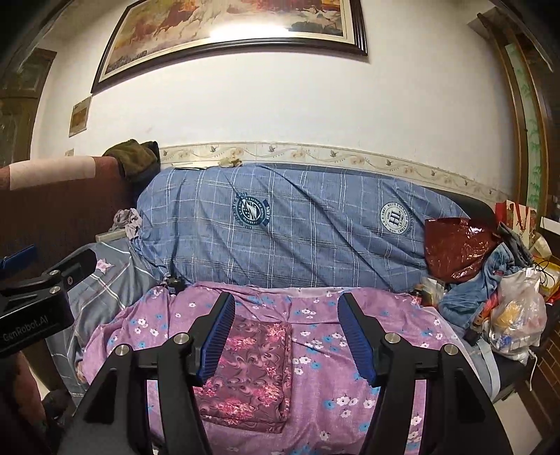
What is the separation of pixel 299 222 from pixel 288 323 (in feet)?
1.18

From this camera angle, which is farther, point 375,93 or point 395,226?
point 375,93

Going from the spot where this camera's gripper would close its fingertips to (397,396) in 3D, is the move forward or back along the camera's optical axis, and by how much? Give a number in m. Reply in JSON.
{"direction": "back", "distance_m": 0.083}

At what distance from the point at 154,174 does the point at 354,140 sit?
1.02 m

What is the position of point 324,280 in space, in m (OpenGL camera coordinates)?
(0.140, -0.142, -0.727)

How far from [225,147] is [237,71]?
0.45 m

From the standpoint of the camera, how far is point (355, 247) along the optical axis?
727mm

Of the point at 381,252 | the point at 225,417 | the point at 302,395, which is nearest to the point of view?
the point at 225,417

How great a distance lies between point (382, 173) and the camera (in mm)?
970

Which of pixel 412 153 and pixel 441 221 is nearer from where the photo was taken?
pixel 441 221

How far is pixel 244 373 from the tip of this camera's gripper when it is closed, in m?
0.33

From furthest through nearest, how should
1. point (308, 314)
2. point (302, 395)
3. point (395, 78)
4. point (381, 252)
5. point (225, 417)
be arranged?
point (395, 78) > point (381, 252) > point (308, 314) > point (302, 395) > point (225, 417)

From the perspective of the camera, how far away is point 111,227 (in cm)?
74.8

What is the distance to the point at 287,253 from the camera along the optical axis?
744 millimetres

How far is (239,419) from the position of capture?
268 mm

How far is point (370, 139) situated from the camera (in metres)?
0.94

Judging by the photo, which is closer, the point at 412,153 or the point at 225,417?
the point at 225,417

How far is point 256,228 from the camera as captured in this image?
755 millimetres

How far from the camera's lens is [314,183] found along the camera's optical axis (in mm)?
781

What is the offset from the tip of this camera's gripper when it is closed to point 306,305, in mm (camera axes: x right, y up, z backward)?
(71, -180, -548)

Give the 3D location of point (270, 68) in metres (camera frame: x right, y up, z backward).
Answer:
(-0.070, 0.878, -0.845)

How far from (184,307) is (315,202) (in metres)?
0.56

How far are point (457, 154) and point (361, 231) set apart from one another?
0.95m

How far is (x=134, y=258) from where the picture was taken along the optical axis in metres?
0.67

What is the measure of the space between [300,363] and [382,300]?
14.94 inches

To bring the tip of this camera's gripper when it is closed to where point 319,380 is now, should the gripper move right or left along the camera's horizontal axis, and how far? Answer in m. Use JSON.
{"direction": "right", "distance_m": 0.074}

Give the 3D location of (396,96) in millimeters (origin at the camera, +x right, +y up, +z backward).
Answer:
(612, 777, -853)
